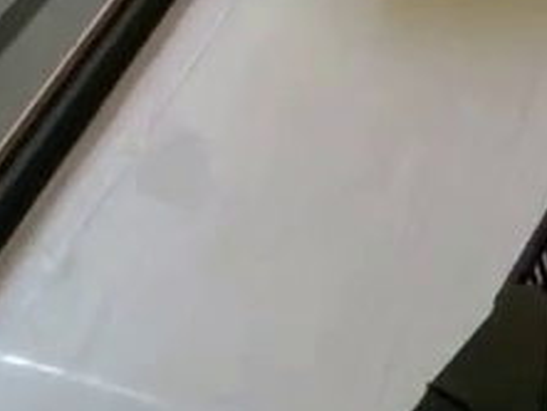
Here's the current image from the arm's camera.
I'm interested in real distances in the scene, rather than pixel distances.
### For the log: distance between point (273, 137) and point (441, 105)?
About 9 cm.

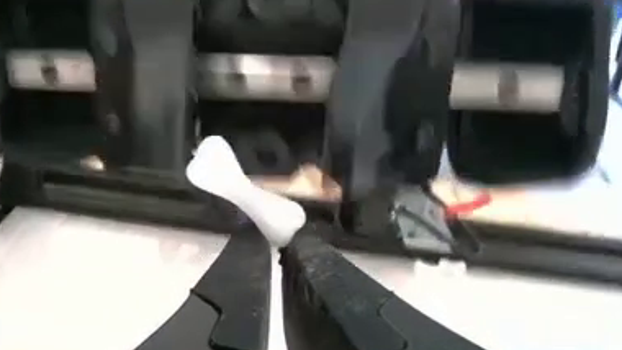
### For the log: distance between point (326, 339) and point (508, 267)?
About 51 cm.

